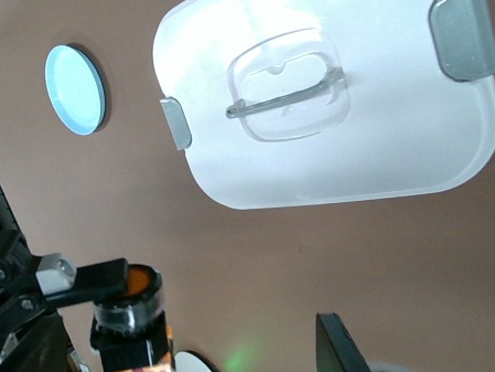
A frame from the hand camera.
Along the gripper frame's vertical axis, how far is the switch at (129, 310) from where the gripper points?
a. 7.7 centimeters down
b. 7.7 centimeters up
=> a
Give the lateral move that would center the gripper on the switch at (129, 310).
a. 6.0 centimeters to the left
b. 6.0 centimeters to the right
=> a
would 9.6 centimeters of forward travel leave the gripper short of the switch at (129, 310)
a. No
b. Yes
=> b
